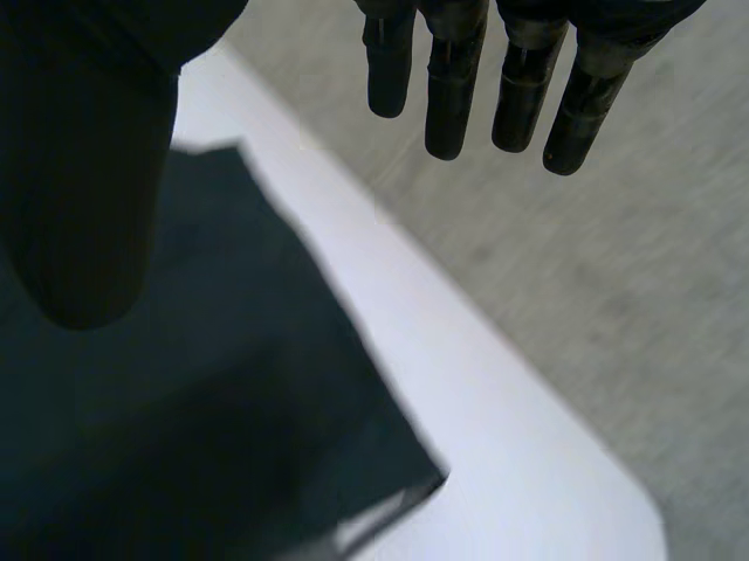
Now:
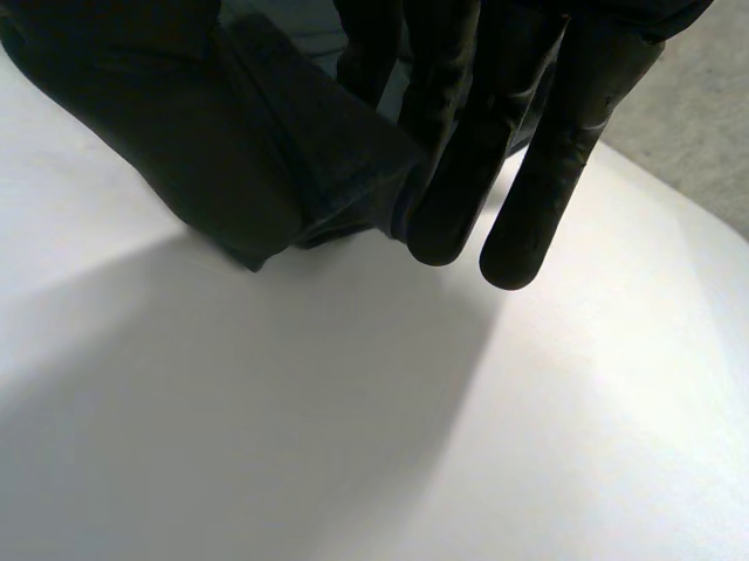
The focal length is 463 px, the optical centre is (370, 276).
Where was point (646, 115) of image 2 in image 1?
[592, 383]
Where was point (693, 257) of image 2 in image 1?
out of view
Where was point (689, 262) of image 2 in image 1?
out of view
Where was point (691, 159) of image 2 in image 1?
[623, 429]
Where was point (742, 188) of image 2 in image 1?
[661, 465]
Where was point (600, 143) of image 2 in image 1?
[552, 394]
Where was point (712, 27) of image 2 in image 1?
[649, 336]
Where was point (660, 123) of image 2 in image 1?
[602, 393]
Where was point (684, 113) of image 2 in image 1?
[621, 392]
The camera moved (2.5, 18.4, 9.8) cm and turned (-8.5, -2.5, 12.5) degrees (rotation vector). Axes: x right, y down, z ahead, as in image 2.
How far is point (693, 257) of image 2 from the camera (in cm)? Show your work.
Same point in image 1: out of view, so can't triangulate
Depth ≈ 36.0 cm
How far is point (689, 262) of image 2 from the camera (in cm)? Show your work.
Same point in image 1: out of view, so can't triangulate
Depth ≈ 34.3 cm
